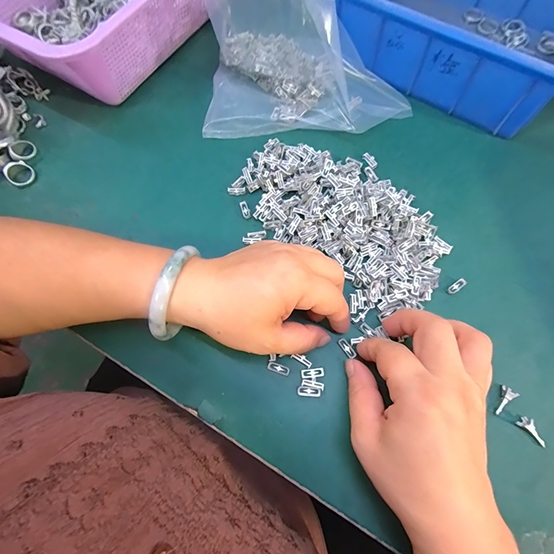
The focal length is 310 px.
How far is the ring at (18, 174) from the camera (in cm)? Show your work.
Edge pixels: (2, 174), (36, 174)
Physical size ≈ 3.2 cm
Apparent size = 36 − 2 = 34 px
Depth = focal length × physical size / apparent size = 310 × 3.2 / 34 = 29.2 cm
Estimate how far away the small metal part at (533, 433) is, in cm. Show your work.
Edge pixels: (516, 421), (545, 447)
Physical size ≈ 2.7 cm
Apparent size = √((545 − 516)² + (447 − 421)²) = 39 px
Depth = focal length × physical size / apparent size = 310 × 2.7 / 39 = 21.5 cm
